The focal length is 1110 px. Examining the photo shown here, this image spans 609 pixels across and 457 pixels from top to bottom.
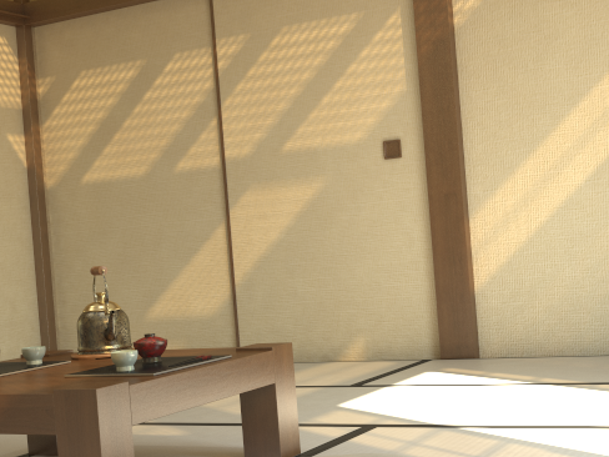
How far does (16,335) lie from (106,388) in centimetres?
452

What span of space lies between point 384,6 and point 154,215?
1.91 m

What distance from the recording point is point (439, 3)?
5.85m

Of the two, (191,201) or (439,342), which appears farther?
(191,201)

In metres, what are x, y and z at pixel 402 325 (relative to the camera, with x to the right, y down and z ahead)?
(0.53, 0.53, 6.06)

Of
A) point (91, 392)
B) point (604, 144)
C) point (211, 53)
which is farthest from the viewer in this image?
point (211, 53)

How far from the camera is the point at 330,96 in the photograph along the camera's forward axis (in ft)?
20.4

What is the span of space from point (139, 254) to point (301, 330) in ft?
4.00

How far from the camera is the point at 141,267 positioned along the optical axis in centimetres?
686

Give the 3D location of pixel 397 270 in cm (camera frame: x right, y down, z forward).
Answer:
(51, 23, 607)

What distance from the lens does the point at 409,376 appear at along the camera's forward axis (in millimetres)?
5223

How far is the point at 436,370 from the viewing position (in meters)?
5.40

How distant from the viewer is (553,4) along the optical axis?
18.6 ft

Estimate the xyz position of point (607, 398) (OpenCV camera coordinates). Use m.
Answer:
(1.11, 0.63, 4.11)

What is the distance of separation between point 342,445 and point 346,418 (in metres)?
0.54

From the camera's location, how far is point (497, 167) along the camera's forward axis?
5801mm

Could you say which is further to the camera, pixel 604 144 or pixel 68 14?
pixel 68 14

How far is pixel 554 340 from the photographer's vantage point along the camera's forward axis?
5683 mm

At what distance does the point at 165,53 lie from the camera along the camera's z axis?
675 centimetres

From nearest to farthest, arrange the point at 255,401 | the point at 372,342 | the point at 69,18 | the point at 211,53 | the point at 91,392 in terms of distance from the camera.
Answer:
the point at 91,392
the point at 255,401
the point at 372,342
the point at 211,53
the point at 69,18

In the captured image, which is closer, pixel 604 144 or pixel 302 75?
pixel 604 144

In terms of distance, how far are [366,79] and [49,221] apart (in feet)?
7.84

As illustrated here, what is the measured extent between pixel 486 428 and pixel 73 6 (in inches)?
172
